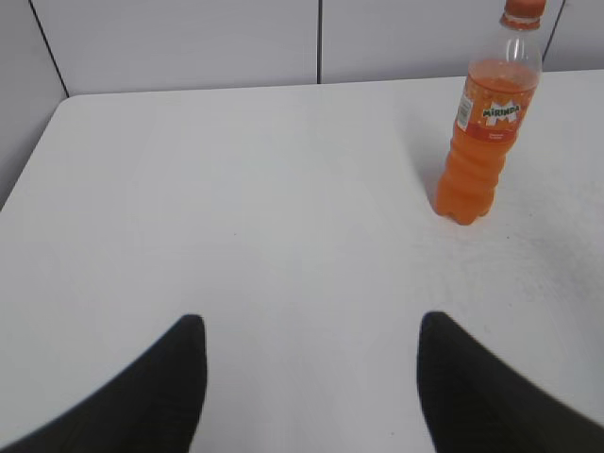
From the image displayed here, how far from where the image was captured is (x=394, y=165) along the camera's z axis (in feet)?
1.909

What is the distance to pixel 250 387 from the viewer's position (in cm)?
37.4

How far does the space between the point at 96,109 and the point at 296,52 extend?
31.0 centimetres

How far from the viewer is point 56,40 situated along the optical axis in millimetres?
667

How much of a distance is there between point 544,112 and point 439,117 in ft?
0.493

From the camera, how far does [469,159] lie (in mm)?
461

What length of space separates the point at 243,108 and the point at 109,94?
0.695 ft

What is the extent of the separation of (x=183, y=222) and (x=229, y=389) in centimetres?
20.4

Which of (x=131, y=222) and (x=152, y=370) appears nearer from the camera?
(x=152, y=370)

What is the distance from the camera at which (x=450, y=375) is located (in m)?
0.096

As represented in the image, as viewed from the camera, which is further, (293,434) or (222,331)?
(222,331)

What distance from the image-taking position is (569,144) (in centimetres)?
61.1

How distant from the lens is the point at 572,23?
72.4cm

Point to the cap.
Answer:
(524,10)

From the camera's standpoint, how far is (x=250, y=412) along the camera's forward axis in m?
0.360

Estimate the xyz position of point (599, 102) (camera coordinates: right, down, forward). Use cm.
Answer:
(43.7, -16.0, 68.7)

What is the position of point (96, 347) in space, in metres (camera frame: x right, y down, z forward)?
(-0.176, 0.117, 0.402)

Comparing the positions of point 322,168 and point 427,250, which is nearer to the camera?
point 427,250
